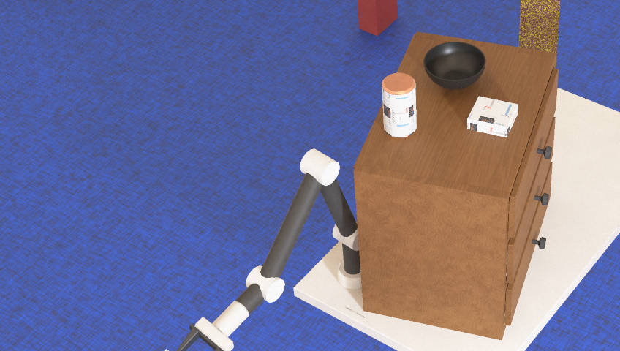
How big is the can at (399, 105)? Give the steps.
Physical size: about 13.2 cm
Edges: (398, 73), (401, 137)
Size in pixels = sqrt((401 - 398)^2 + (137 - 73)^2) = 64 px
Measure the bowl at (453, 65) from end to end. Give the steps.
Physical size: about 12.6 cm
Edges: (424, 65), (485, 65)
Size in pixels = 485 - 424 = 61 px
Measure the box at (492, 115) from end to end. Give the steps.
Physical size: about 8.8 cm
Edges: (471, 111), (514, 121)
Size in pixels = sqrt((514 - 471)^2 + (121 - 111)^2) = 44 px
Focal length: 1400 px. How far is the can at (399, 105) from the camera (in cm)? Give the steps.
Depth = focal length * physical size / size in pixels = 1400 * 13.2 / 64 = 288.8 cm
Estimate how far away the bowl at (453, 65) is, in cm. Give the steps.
Depth = focal length * physical size / size in pixels = 1400 * 12.6 / 61 = 289.2 cm
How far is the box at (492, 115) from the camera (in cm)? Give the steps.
Depth = focal length * physical size / size in pixels = 1400 * 8.8 / 44 = 280.0 cm
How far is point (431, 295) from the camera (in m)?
2.93
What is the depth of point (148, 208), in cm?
435.7
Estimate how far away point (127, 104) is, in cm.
472.5
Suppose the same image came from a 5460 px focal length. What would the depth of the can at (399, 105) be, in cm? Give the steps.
Depth = focal length * physical size / size in pixels = 5460 * 13.2 / 64 = 1126.1 cm
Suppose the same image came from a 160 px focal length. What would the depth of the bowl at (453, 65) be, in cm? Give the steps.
Depth = focal length * physical size / size in pixels = 160 * 12.6 / 61 = 33.0 cm
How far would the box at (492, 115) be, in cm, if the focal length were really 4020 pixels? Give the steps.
Depth = focal length * physical size / size in pixels = 4020 * 8.8 / 44 = 804.0 cm
